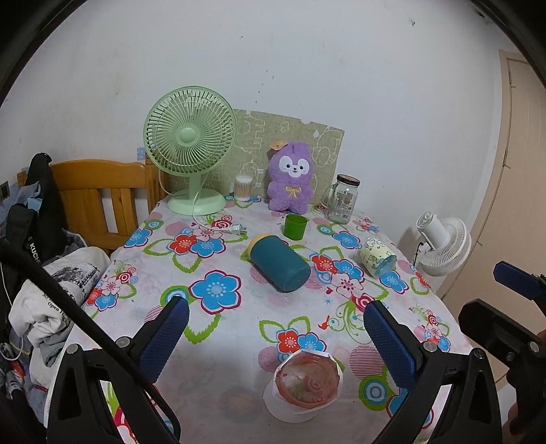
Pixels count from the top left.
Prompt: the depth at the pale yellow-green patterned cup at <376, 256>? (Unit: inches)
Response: The camera is 15.3 inches from the pale yellow-green patterned cup at <376, 256>.

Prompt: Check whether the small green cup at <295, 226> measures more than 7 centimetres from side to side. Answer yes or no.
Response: no

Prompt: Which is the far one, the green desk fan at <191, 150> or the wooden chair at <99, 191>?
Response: The wooden chair is the more distant one.

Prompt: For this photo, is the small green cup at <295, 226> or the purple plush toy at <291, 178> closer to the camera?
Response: The closer one is the small green cup.

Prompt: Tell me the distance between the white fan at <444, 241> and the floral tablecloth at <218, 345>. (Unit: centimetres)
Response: I'd say 88.4 centimetres.

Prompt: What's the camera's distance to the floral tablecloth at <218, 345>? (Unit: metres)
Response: Looks like 0.235 metres.

